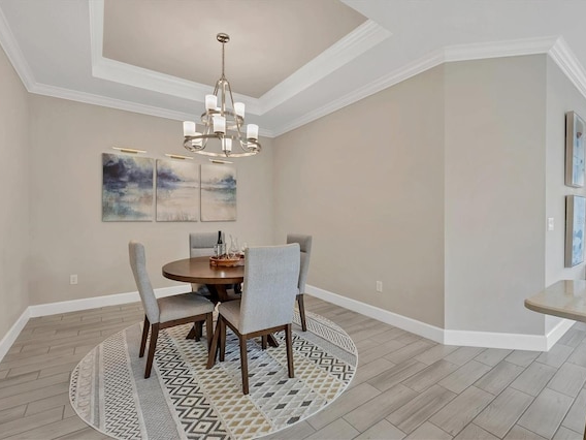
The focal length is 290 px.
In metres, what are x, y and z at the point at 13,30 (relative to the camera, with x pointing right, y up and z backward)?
(-2.29, 1.55, -2.29)

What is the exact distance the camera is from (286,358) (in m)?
2.43

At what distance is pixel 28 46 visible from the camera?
8.28 ft

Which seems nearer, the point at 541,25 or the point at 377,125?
the point at 541,25

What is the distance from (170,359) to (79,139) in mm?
2973

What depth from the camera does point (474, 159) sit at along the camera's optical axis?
270cm

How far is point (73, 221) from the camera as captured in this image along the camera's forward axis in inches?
138

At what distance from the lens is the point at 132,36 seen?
2713 mm

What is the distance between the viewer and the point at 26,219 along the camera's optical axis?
3.14 metres

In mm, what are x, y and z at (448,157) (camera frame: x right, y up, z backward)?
(1447, 582, -2745)

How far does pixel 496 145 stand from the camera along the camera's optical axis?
2.66 metres

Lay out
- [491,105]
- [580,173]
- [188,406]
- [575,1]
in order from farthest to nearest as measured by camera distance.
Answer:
[580,173], [491,105], [575,1], [188,406]

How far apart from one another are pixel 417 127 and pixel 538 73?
1014 mm

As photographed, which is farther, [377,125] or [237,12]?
[377,125]

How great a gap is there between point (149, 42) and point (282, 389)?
131 inches

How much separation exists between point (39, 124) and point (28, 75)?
537 millimetres

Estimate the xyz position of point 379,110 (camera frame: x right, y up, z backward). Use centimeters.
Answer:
(98, 126, -334)

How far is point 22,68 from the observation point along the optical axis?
111 inches

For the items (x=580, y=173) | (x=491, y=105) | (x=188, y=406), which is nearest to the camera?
(x=188, y=406)

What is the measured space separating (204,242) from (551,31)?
3.75 meters

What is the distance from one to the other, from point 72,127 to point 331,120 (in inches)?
130

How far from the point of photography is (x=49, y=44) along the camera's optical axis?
8.22 ft

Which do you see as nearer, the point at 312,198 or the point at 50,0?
the point at 50,0
